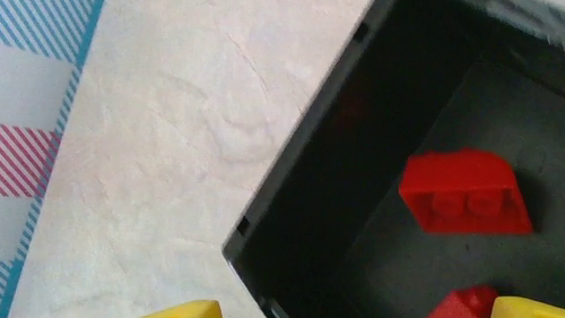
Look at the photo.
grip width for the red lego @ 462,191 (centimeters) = 4.6
